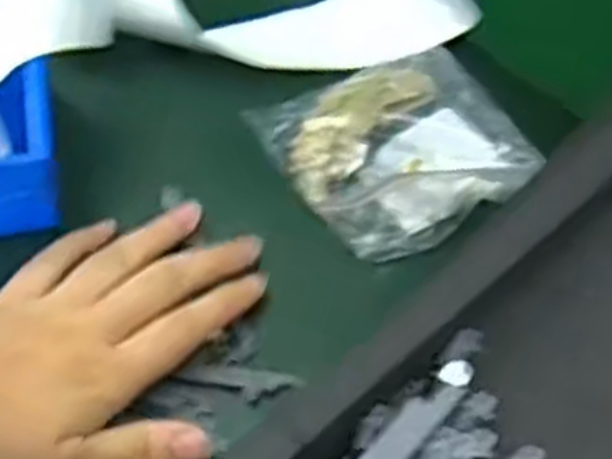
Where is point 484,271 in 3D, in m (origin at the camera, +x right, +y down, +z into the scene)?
(0.048, 0.011, 0.286)

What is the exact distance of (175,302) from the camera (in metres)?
0.437

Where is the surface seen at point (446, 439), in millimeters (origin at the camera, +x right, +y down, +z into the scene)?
(34, 52, 260)

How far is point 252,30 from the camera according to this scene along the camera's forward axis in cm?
53.1

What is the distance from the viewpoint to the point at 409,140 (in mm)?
504

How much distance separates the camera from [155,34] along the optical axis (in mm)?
518

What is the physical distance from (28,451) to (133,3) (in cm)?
23.5

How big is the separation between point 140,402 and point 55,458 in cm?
5.2

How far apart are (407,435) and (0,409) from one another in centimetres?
16.9

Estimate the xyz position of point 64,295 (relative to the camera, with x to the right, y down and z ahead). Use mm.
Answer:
(-102, 28, 431)

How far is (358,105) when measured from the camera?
49.4cm

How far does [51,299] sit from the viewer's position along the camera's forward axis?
429 mm

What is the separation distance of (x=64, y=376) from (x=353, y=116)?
18.3 centimetres

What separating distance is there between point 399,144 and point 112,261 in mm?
150

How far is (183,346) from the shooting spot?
17.01 inches

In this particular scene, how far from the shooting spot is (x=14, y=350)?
0.393m

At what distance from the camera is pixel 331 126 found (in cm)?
48.5
